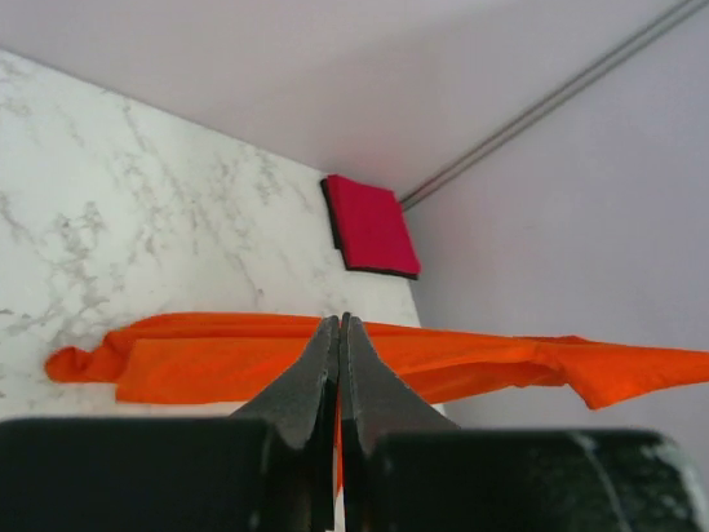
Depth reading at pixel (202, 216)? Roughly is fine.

around 80 centimeters

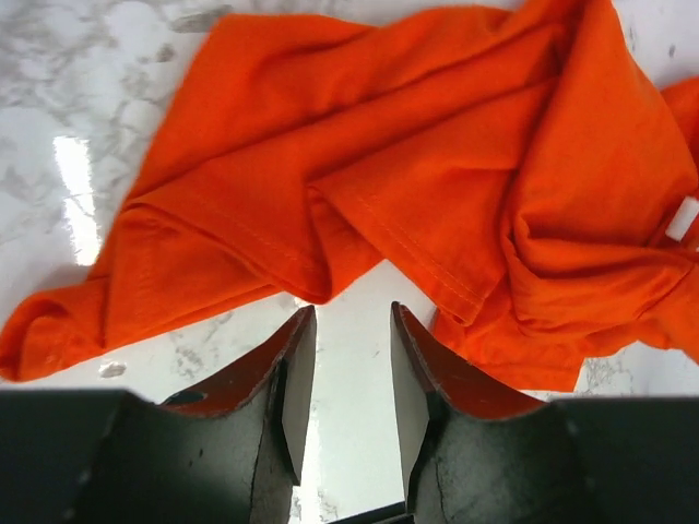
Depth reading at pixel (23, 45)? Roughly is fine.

around 16 centimeters

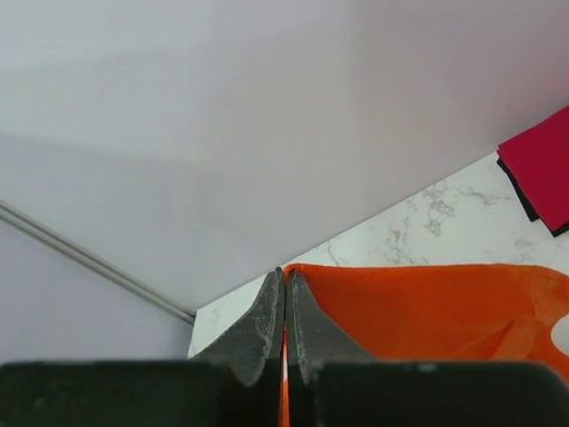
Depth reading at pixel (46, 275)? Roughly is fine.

around 101 centimeters

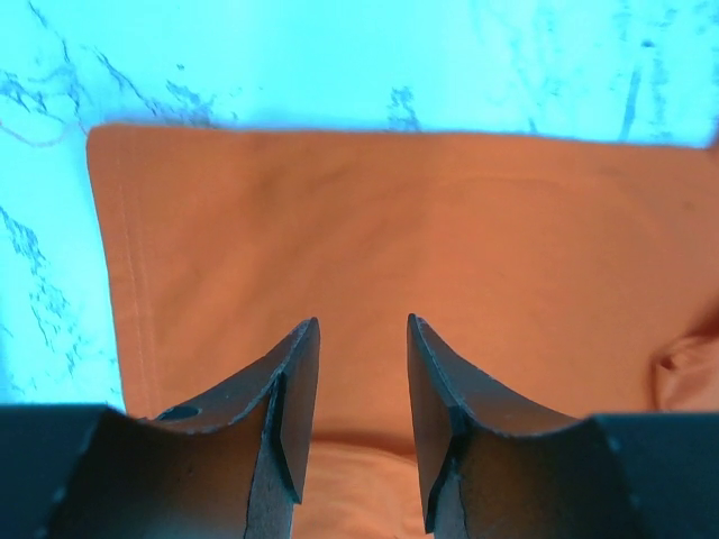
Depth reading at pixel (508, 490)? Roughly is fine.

around 5 centimeters

